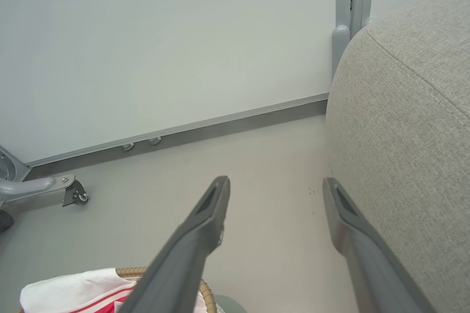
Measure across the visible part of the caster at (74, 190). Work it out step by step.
True span ≈ 6.1 cm
Edges: (74, 181), (76, 204)
Span in pixels = √((76 − 74)² + (204 − 181)²) = 23 px
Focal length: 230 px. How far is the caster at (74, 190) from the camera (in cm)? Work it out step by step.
Depth = focal length × true span / span in pixels = 230 × 6.1 / 23 = 61.0 cm
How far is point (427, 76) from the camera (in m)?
0.18
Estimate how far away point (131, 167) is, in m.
0.69
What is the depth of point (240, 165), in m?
0.60
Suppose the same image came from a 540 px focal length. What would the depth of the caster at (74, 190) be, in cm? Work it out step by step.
Depth = focal length × true span / span in pixels = 540 × 6.1 / 23 = 143.2 cm
